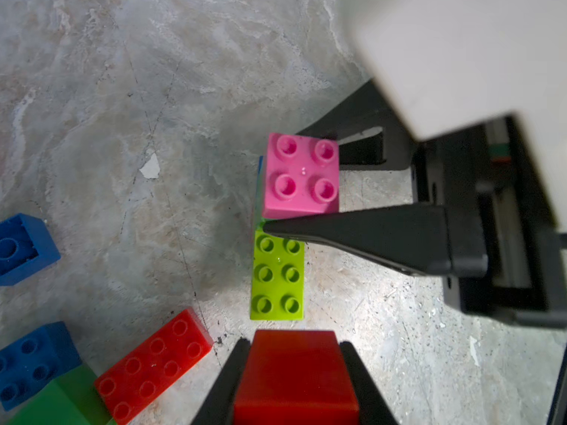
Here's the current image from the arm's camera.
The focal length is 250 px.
Prompt: To nest the pink brick at (302, 159) onto the red block at (148, 371), which horizontal direction must the pink brick at (302, 159) move as the camera sees it: left or right?
Response: left

Prompt: Would sliding the red block at (148, 371) leftward in the image start closing the horizontal gap to the lime brick at (277, 278)?
Response: no

